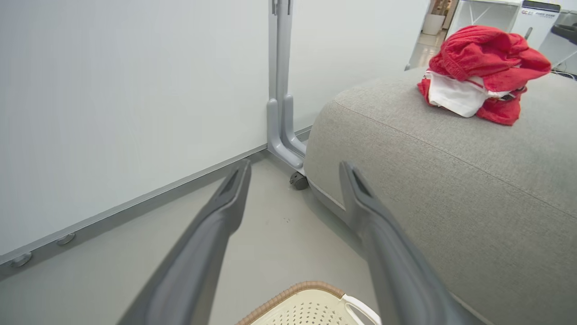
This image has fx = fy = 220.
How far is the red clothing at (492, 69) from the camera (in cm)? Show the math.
Real span ≈ 14.4 cm
Endpoints: (453, 35), (520, 94)
Span in pixels = sqrt((520 - 453)^2 + (94 - 35)^2) = 89 px
Depth = focal length * real span / span in pixels = 220 * 14.4 / 89 = 35.6 cm
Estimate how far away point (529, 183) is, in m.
0.28
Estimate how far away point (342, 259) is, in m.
0.53
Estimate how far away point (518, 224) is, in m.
0.28
